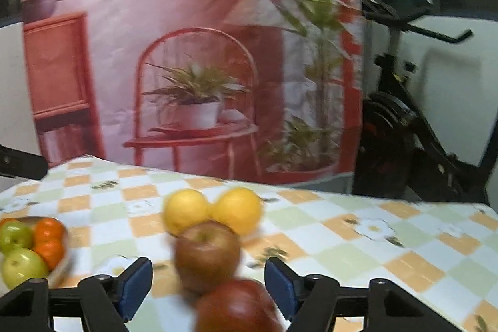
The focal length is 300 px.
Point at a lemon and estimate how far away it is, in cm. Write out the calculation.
Position in the image: (187, 211)
Edges: (163, 220), (206, 198)
Apparent size = √((206 − 163)² + (220 − 198)²) = 48 px
True size ≈ 5.4 cm
Depth = focal length × true size ÷ apparent size = 300 × 5.4 ÷ 48 = 33.8 cm
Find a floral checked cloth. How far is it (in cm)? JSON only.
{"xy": [409, 246], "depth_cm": 28.6}
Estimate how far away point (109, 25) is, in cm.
76.0
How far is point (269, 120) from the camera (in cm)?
104.2
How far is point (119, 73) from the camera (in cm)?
82.7
